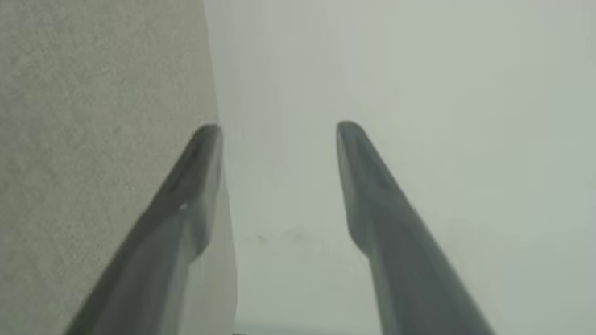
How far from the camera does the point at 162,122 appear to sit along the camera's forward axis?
0.267 meters

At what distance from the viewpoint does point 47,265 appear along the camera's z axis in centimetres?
17.8

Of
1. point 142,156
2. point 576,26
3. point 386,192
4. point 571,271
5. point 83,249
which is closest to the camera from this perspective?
point 386,192

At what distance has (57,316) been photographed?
19.0 centimetres

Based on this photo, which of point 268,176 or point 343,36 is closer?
point 343,36

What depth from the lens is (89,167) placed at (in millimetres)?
195

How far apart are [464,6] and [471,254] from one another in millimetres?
523

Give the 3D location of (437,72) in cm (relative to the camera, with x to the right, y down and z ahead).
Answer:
(23.6, -16.0, 64.7)

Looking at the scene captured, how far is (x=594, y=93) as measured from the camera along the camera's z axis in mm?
651

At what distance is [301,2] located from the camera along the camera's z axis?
580 mm

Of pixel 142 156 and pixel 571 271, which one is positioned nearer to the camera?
pixel 142 156

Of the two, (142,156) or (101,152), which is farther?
(142,156)

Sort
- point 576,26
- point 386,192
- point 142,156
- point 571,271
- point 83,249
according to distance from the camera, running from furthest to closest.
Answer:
point 571,271 > point 576,26 > point 142,156 > point 83,249 > point 386,192

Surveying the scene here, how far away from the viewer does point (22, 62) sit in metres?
0.145

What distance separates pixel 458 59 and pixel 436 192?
0.304 meters

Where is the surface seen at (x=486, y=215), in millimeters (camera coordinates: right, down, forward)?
(379, 95, 812)

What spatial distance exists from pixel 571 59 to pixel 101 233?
27.90 inches

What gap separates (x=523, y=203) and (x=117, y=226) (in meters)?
0.763

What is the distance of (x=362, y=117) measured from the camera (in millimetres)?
723

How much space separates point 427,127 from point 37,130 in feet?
2.205

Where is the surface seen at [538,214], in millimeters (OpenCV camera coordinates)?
(457, 89, 762)

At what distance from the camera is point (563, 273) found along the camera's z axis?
0.839 m

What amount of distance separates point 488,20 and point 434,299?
2.068 feet
